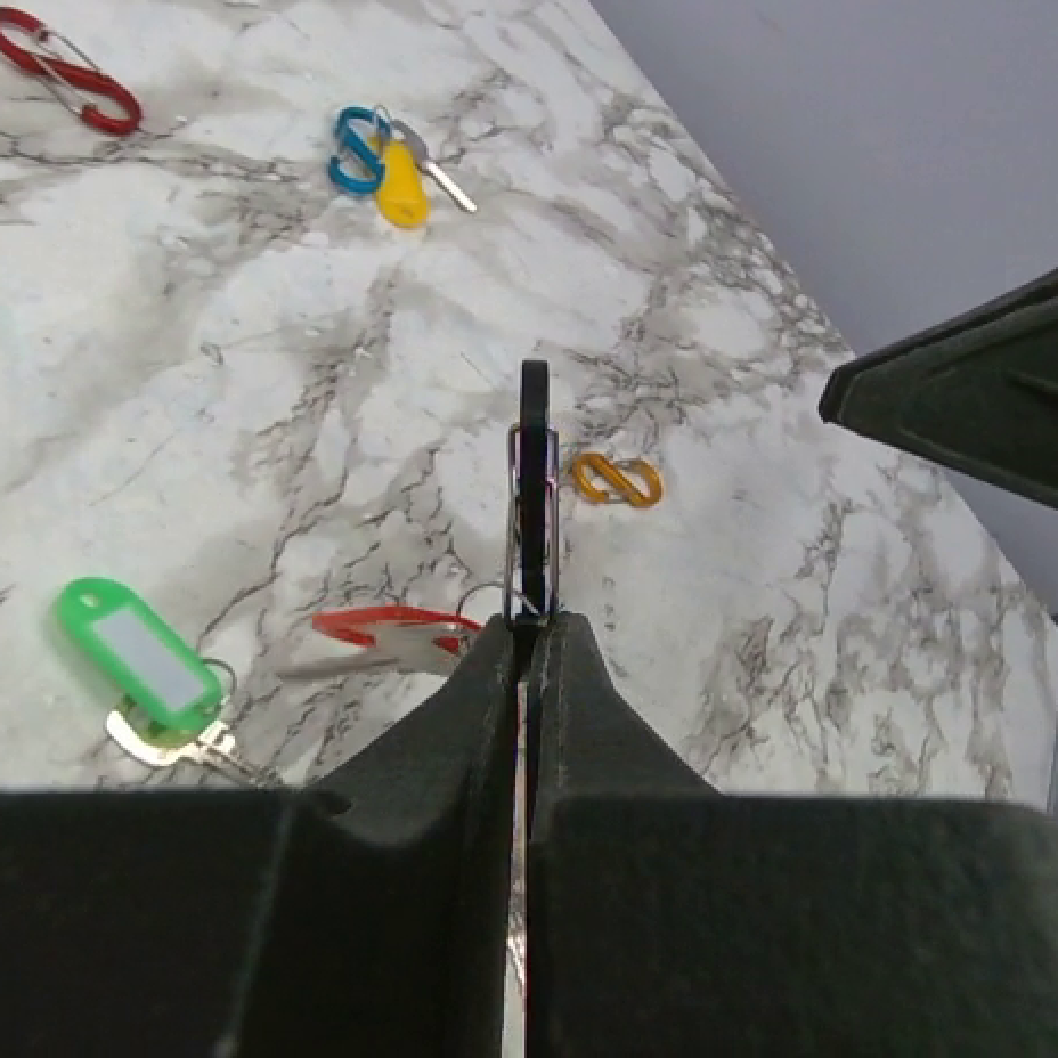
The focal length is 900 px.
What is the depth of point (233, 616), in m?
0.247
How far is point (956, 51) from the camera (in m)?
0.567
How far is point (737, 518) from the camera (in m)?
0.437
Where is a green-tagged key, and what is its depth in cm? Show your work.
Pixel: (115, 625)
Opposite edges: (68, 585), (207, 724)
Apparent size = √((207 − 68)² + (724 − 585)²) = 197 px
Real size ≈ 4.8 cm
Depth = focal length × real size ÷ apparent size = 900 × 4.8 ÷ 197 = 21.9 cm
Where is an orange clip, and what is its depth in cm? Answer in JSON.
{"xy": [591, 466], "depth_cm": 37.9}
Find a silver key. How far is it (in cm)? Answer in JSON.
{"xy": [409, 135], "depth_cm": 40.8}
